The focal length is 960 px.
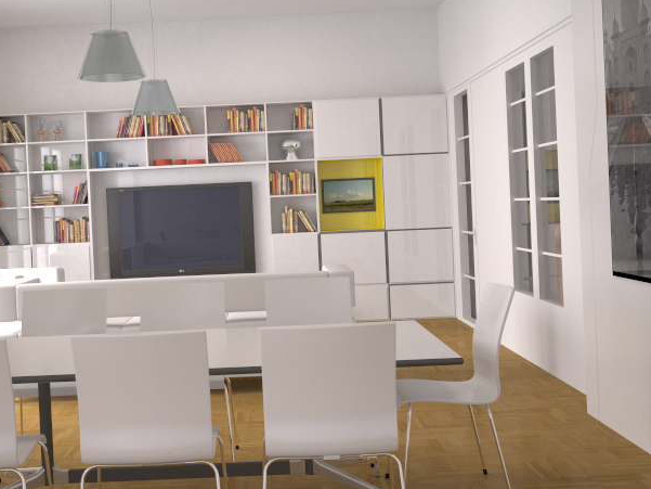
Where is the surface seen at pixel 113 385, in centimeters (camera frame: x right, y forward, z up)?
(-75, 335, -50)

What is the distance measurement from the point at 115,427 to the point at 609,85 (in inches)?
131

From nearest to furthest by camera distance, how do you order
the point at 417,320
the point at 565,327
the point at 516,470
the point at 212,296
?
the point at 516,470
the point at 212,296
the point at 565,327
the point at 417,320

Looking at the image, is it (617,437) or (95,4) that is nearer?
(617,437)

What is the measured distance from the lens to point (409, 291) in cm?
1078

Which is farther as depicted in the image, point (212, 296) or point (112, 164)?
point (112, 164)

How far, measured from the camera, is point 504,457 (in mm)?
5054

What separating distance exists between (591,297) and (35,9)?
670cm

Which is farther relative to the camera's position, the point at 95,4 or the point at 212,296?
the point at 95,4

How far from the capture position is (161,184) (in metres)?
10.9

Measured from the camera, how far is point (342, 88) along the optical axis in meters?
11.0

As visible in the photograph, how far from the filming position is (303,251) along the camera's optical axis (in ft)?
35.1

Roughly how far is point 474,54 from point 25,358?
6228 millimetres

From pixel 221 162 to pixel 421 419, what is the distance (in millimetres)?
5388

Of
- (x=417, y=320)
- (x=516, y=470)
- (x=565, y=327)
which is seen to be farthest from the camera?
(x=417, y=320)

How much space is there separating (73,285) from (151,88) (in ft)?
8.64

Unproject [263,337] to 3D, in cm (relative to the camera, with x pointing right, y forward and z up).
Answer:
(-22, 335, -32)

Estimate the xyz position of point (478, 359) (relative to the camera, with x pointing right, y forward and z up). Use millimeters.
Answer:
(717, 4620, -541)

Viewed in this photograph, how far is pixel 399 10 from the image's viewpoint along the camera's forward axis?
11.0 metres

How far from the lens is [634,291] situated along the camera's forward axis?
5131mm

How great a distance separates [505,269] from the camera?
8512 mm

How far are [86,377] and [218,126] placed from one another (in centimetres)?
775

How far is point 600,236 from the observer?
18.3 feet
